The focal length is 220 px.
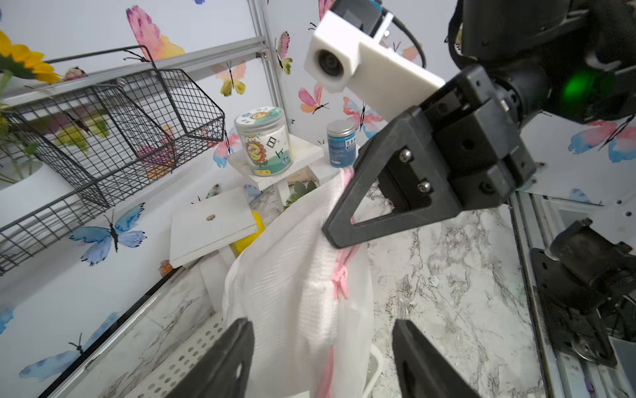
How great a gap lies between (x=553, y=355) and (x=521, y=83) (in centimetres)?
43.3

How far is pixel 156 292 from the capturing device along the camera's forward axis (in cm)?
51.6

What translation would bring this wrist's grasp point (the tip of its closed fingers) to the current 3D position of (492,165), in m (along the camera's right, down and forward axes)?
(0.083, -0.068, 0.013)

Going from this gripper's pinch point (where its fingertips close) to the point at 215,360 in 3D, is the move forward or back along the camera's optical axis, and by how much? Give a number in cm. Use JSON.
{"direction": "back", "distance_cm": 2.7}

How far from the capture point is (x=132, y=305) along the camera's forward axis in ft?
1.685

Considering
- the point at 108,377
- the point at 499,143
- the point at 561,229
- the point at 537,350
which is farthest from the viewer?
the point at 561,229

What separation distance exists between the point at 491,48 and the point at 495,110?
70 mm

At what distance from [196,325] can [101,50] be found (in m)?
0.499

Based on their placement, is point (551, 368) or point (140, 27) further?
point (140, 27)

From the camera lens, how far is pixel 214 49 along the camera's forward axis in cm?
54.1

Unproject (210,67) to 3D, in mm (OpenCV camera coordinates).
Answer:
(-280, -321, 563)

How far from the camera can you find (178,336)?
43.8 centimetres

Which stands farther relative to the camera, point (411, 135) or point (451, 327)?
point (451, 327)

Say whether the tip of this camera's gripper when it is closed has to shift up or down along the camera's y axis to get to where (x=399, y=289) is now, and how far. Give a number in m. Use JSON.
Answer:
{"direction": "down", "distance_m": 0.116}

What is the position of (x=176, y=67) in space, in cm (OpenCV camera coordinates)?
(-30.6, -26.7, 47.0)

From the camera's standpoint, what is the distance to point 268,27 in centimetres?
66.5

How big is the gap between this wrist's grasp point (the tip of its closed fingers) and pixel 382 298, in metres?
0.394

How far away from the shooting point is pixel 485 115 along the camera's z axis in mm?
103

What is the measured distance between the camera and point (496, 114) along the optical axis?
10.4 cm

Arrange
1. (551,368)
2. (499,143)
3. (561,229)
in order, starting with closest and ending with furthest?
(499,143) → (551,368) → (561,229)

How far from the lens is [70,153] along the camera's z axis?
370mm

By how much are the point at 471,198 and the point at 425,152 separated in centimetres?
3.4

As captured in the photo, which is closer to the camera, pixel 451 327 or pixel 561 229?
pixel 451 327

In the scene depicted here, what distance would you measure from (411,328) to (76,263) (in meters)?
0.597

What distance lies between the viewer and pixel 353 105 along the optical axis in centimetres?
69.4

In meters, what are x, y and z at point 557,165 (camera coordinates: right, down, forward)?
(0.599, -0.088, 0.564)

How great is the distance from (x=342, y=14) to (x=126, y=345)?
0.619 meters
